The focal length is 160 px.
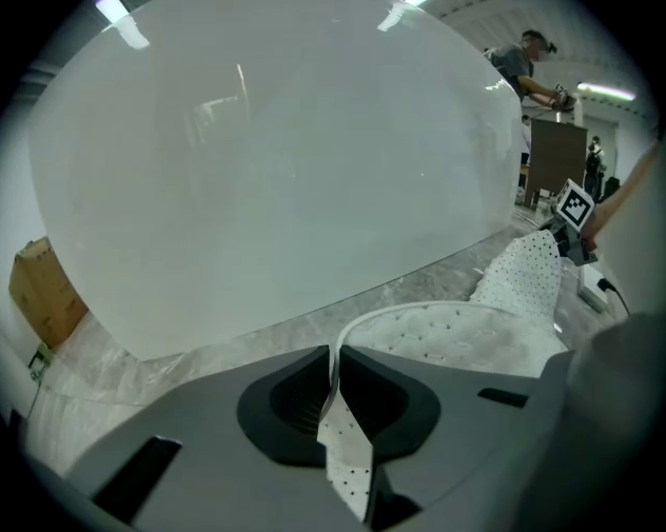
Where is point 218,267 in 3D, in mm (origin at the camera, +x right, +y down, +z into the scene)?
(-151, 1, 185)

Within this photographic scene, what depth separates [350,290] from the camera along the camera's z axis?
0.29 m

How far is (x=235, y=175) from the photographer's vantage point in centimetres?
14.5

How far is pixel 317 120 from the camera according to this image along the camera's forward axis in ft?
0.48

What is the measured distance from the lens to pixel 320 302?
0.28m

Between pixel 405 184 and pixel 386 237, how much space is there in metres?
0.09

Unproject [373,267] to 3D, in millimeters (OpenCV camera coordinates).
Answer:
(74, 2, 286)

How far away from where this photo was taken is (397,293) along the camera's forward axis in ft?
0.96

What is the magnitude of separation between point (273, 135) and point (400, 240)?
0.26 meters

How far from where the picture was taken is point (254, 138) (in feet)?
0.44

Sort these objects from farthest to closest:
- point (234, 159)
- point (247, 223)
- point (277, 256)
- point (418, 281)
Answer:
point (418, 281)
point (277, 256)
point (247, 223)
point (234, 159)

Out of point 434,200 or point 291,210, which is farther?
point 434,200

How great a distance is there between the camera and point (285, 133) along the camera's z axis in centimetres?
14.2

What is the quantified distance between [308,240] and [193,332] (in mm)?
255

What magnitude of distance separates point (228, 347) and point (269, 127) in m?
0.33

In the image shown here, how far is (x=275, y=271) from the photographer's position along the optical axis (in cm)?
22.0

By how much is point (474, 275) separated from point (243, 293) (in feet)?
1.51

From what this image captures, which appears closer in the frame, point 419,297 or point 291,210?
point 291,210

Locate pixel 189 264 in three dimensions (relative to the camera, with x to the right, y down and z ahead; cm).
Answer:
(-18.8, -0.1, 16.7)

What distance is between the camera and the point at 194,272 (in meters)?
0.17

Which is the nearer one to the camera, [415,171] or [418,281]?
[415,171]

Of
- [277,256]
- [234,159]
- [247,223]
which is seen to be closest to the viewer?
[234,159]

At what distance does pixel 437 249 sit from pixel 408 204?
0.16 m
